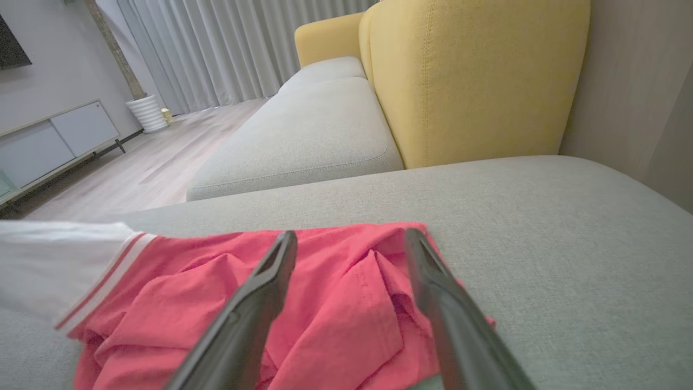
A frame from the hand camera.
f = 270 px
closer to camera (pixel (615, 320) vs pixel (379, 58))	pixel (615, 320)
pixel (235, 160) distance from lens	69.6 cm
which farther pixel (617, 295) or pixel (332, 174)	pixel (332, 174)
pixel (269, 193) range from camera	47.7 cm
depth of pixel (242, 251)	26.5 cm
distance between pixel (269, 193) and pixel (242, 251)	22.7 cm
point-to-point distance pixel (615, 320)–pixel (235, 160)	74.3 cm
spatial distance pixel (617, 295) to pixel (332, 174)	51.3 cm
